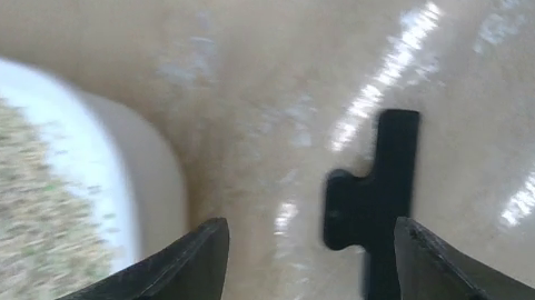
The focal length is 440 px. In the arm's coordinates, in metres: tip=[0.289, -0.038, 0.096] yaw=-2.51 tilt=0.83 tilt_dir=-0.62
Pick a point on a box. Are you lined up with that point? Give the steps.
Box: pixel (32, 197)
Going straight down, the gripper lands at: (358, 198)
Offset right in the picture: about -0.203 m
Offset up in the picture: about -0.006 m
Picture right, in the arm's axes = (cos(yaw), sin(yaw)) = (cos(-2.51), sin(-2.51)) = (-0.807, -0.590)
Picture up, in the arm's axes = (-sin(yaw), cos(yaw)) = (0.590, -0.807)
Move = offset right * picture right + offset up * picture up = -0.203 * (-0.807, -0.590) + (-0.006) * (0.590, -0.807) = (0.160, 0.125) m
Goal = tip + move = (0.289, -0.038) + (0.160, 0.125) = (0.449, 0.087) m
Distance to move = sqrt(0.160^2 + 0.125^2) = 0.203 m
Lined up (within 0.02 m)? 0.203 >= 0.02, so no
